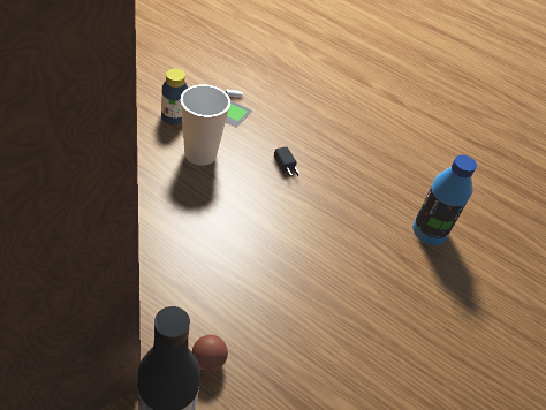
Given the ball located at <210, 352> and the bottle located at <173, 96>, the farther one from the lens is the bottle.
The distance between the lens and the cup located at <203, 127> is 36.0 inches.
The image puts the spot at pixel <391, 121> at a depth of 44.3 inches.
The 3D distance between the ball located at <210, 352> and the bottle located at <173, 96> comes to 17.3 inches.
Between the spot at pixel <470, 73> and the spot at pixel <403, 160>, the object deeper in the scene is the spot at pixel <470, 73>.
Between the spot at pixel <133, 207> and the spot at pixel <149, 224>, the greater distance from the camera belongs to the spot at pixel <149, 224>.
